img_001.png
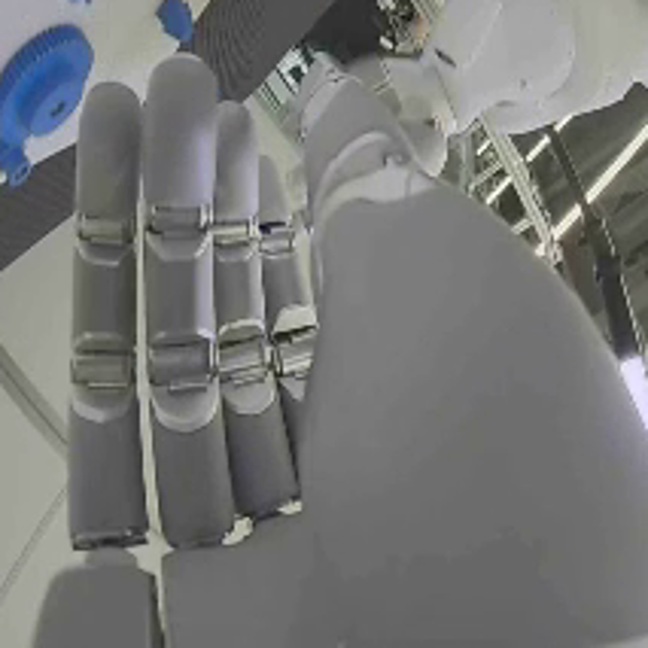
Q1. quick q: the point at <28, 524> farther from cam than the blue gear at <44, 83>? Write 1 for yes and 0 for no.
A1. 1

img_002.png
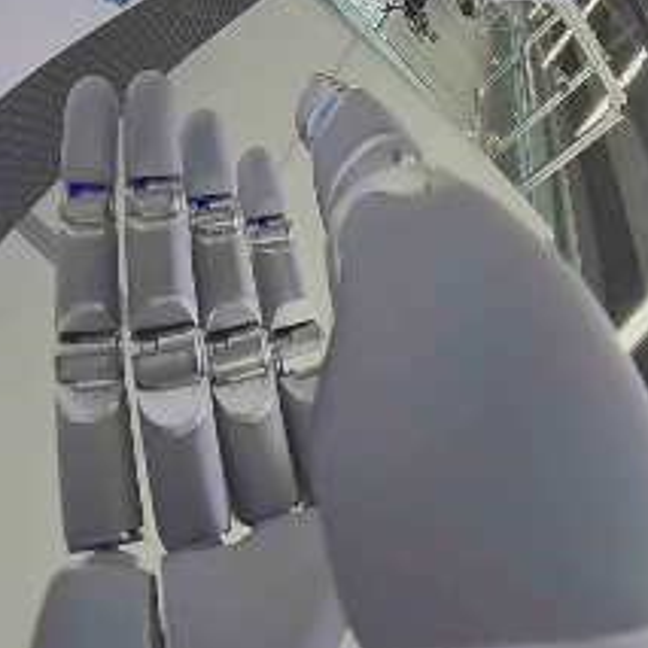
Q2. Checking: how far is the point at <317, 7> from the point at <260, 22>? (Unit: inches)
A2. 9 inches

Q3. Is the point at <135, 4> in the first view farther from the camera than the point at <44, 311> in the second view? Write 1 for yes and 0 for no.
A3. 0

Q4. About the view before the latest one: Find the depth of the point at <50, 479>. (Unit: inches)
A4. 24 inches

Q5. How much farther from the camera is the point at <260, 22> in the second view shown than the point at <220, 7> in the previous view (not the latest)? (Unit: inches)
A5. 28 inches

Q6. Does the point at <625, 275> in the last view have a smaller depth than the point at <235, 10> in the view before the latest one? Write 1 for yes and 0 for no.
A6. 0

